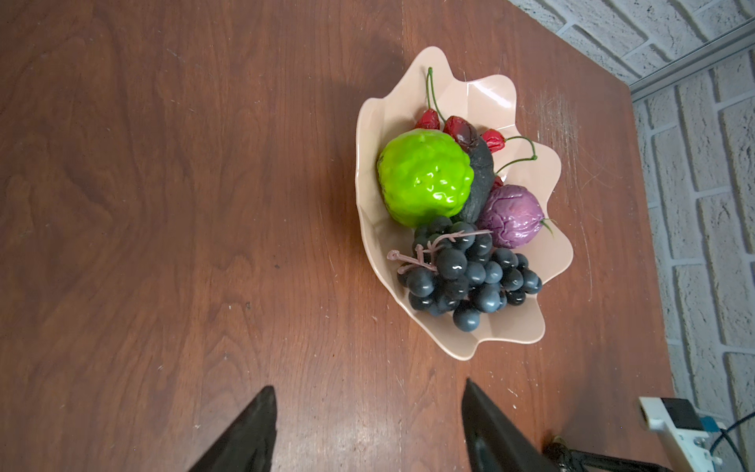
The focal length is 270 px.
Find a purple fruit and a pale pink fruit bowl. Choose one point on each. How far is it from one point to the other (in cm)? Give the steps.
Purple fruit: pixel (510, 215), depth ≈ 25.5 cm
Pale pink fruit bowl: pixel (512, 336), depth ≈ 23.6 cm
Difference across the image ≈ 10.2 cm
Depth difference = 25.5 − 23.6 = 1.9 cm
Total distance = √(difference across the image² + depth difference²) = √(10.2² + 1.9²) = 10.4 cm
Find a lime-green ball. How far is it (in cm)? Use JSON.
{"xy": [425, 175], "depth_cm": 20.9}
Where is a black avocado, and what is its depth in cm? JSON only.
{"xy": [480, 175], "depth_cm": 25.6}
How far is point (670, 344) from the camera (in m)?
0.536
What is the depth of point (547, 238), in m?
0.297
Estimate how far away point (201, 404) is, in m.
0.183
